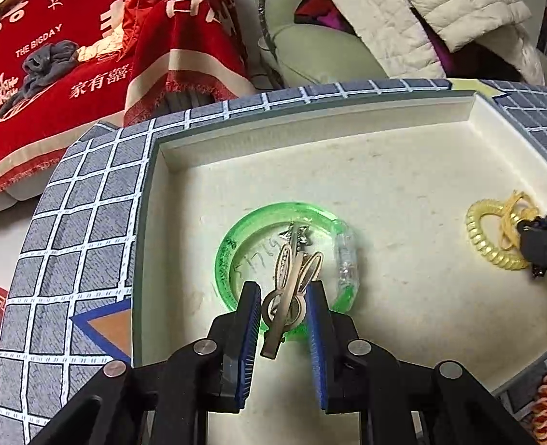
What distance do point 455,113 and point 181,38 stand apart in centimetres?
63.0

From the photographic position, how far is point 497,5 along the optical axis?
13.04 inches

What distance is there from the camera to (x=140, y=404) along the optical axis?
67mm

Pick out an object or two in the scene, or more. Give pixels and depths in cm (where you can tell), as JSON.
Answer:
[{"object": "bronze hair clip", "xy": [287, 285], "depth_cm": 13.9}, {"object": "cream tray", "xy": [378, 135], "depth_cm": 22.7}, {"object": "green bangle", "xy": [233, 251]}]

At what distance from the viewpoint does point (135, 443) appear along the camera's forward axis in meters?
0.056

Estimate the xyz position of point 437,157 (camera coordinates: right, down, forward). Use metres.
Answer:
(0.130, -0.051, 0.207)

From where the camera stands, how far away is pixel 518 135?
179 millimetres

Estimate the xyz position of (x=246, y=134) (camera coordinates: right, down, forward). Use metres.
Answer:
(-0.020, -0.065, 0.213)

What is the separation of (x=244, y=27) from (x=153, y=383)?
1.537 meters

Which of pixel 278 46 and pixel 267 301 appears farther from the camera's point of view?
pixel 278 46

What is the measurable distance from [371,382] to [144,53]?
30.48 inches

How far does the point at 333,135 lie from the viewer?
226 mm

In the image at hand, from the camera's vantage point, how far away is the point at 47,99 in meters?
0.687

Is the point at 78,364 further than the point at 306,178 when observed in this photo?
No

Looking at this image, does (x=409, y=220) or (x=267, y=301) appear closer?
(x=267, y=301)

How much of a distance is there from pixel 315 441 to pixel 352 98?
8.87 inches

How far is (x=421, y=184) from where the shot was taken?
190 millimetres

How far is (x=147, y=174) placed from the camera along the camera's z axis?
0.177m
